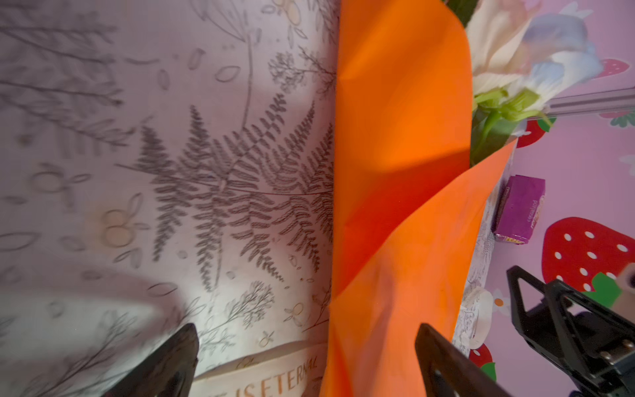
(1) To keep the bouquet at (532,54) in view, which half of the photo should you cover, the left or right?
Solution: Left.
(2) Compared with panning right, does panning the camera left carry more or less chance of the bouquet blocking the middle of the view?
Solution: Less.
